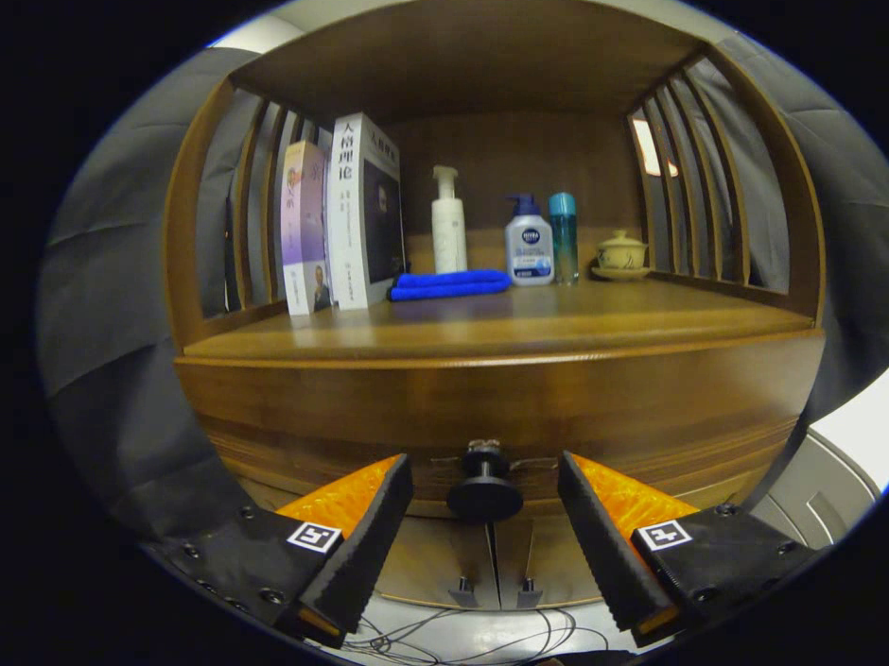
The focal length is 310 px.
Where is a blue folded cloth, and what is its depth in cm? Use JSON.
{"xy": [449, 284], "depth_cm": 34.1}
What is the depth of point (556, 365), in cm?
14.9
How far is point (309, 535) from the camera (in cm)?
6.0
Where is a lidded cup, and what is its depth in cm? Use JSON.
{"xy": [621, 253], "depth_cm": 39.0}
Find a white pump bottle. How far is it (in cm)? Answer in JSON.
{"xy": [447, 222], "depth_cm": 36.7}
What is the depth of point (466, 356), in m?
0.15
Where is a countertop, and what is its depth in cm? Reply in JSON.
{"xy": [539, 326], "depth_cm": 18.3}
